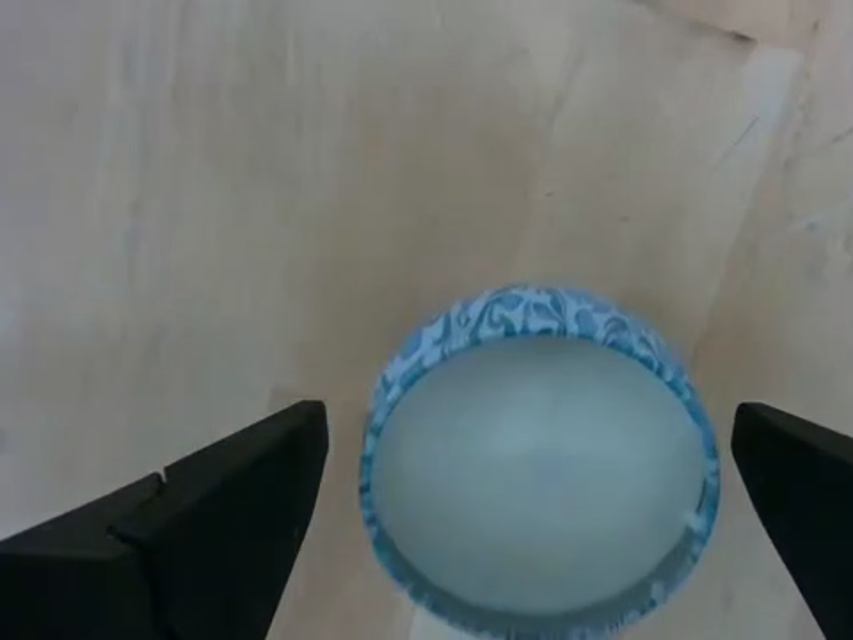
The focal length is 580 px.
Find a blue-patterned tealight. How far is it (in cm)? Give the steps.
Location: (534, 457)
Endpoints: (361, 463), (718, 463)
Span in pixels = 718 - 361 = 357 px
Actual span ≈ 6.0 cm
Depth = focal length · actual span / span in pixels = 580 · 6.0 / 357 = 9.7 cm
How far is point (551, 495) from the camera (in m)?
0.097
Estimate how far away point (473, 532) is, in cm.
9.9
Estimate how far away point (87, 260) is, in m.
0.123
